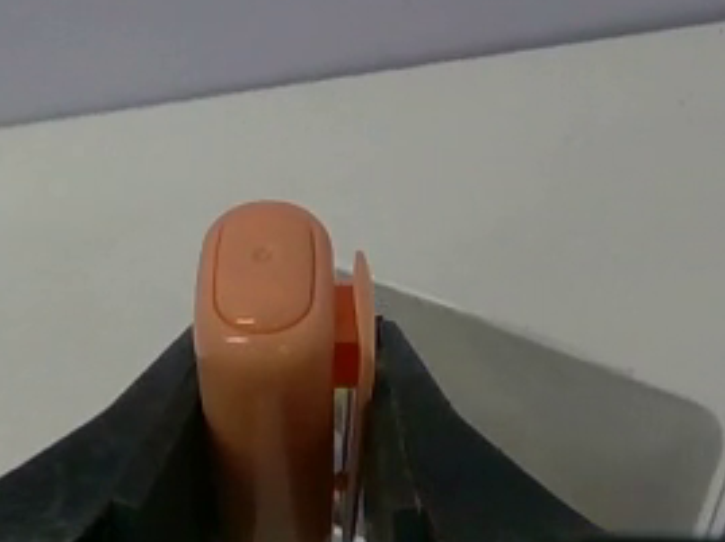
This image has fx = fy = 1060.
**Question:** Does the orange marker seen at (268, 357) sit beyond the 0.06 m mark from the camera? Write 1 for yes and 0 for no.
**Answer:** 1

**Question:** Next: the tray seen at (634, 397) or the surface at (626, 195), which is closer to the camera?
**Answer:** the tray seen at (634, 397)

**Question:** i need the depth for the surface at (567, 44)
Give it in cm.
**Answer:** approx. 44.0 cm

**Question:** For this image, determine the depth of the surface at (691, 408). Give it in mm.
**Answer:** approx. 211 mm

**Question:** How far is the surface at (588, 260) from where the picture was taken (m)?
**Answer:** approx. 0.385 m

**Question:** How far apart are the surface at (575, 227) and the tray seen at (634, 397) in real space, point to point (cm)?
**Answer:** approx. 18.2 cm

